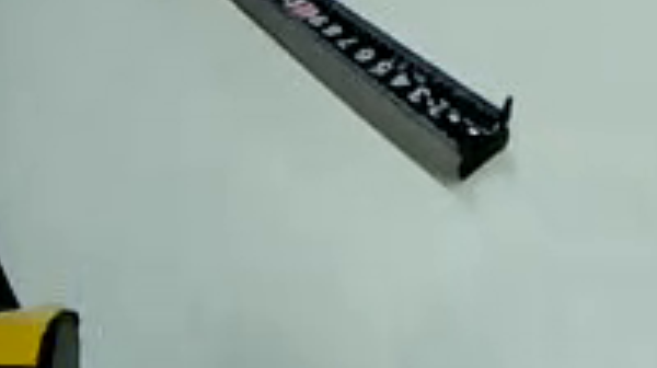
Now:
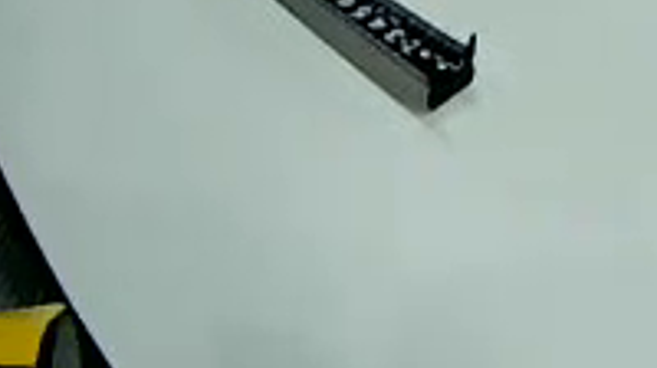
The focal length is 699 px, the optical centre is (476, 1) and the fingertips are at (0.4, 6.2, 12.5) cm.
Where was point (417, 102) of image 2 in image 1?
[447, 171]
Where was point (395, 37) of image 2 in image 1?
[421, 97]
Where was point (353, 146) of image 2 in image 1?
[376, 215]
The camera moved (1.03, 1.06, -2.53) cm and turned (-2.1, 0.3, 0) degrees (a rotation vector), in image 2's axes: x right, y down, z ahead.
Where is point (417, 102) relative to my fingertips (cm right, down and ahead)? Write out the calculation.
In image 1: (447, 171)
Lens distortion: small
Without the rotation = (447, 171) rotated by (2.1, -0.3, 0) degrees = (444, 144)
Shift in y = 144 - 102 = 42 px
Pixels from centre = 144 - 1 = 143 px
Depth = (focal length * move down - pixels from centre * move ahead) / shift = (699 * 1.06 - 143 * (-2.53)) / 42 = (740.94 - (-361.79)) / 42 = 1102.73 / 42 = 26.3 cm
Right of the camera = (x - centre x) * depth / focal length = (417 - 476) * 26.3 / 699 = -2.2 cm
Down from the camera = (y - centre y) * depth / focal length = (102 - 1) * 26.3 / 699 = 3.8 cm
From the fingertips = (right, down, depth) - fingertips = (-2.2, 3.8, 26.3) - (0.4, 6.2, 12.5) = (-2.6, -2.4, 13.8) cm
Between the fingers? no
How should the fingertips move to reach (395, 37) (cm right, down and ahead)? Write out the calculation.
In image 1: (421, 97)
Lens distortion: small
Without the rotation = (421, 97) rotated by (2.1, -0.3, 0) degrees = (418, 71)
Shift in y = 71 - 37 = 34 px
Pixels from centre = 71 - 1 = 70 px
Depth = (focal length * move down - pixels from centre * move ahead) / shift = (699 * 1.06 - 70 * (-2.53)) / 34 = (740.94 - (-177.1)) / 34 = 918.04 / 34 = 27.0 cm
Right of the camera = (x - centre x) * depth / focal length = (395 - 476) * 27.0 / 699 = -3.1 cm
Down from the camera = (y - centre y) * depth / focal length = (37 - 1) * 27.0 / 699 = 1.4 cm
From the fingertips = (right, down, depth) - fingertips = (-3.1, 1.4, 27.0) - (0.4, 6.2, 12.5) = (-3.5, -4.8, 14.5) cm
Between the fingers? no
